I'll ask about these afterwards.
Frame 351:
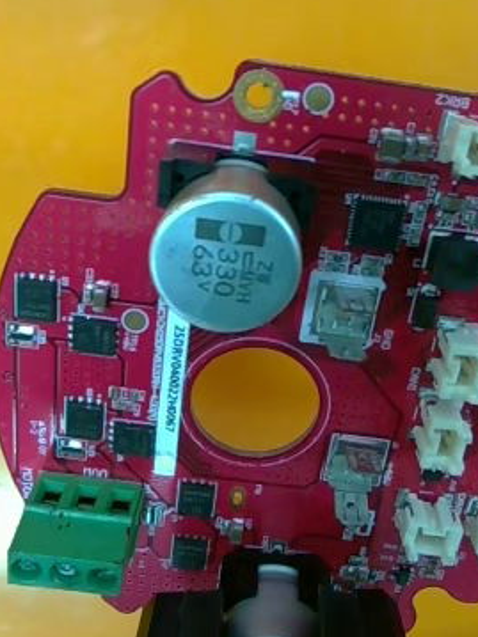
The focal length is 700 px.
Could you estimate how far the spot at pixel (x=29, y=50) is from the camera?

Relative to the camera, the spot at pixel (x=29, y=50) sits at a depth of 11.0 centimetres.

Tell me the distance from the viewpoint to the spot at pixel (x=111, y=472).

The distance between the lens and the spot at pixel (x=111, y=472) is 12.1 centimetres.

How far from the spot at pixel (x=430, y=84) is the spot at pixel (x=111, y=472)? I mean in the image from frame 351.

The vector from the spot at pixel (x=111, y=472) to the spot at pixel (x=430, y=84) has a length of 8.7 centimetres.

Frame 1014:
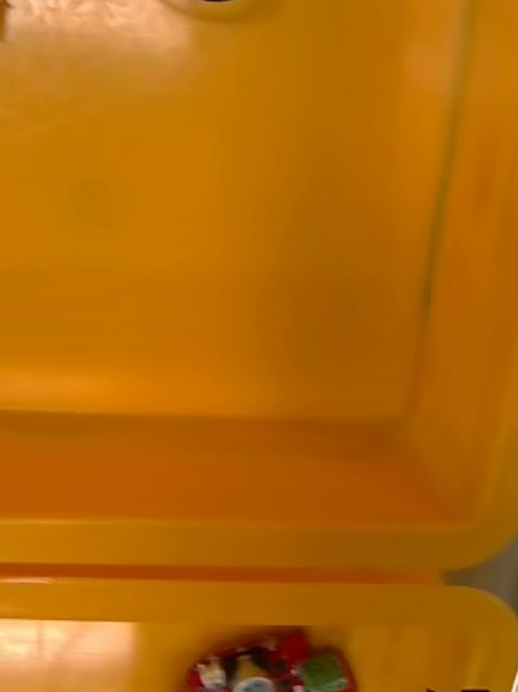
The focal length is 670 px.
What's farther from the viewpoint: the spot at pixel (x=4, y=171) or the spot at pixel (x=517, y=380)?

Between the spot at pixel (x=4, y=171) and the spot at pixel (x=517, y=380), the more distant from the lens is the spot at pixel (x=4, y=171).

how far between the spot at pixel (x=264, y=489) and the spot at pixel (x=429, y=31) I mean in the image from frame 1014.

The vector from the spot at pixel (x=264, y=489) to the spot at pixel (x=429, y=31) has a length of 15.3 centimetres.

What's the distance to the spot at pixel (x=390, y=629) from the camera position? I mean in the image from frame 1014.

Judging by eye, the spot at pixel (x=390, y=629) is 28.0 centimetres from the camera.

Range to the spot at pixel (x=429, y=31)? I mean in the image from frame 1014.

The depth of the spot at pixel (x=429, y=31) is 21.7 centimetres.

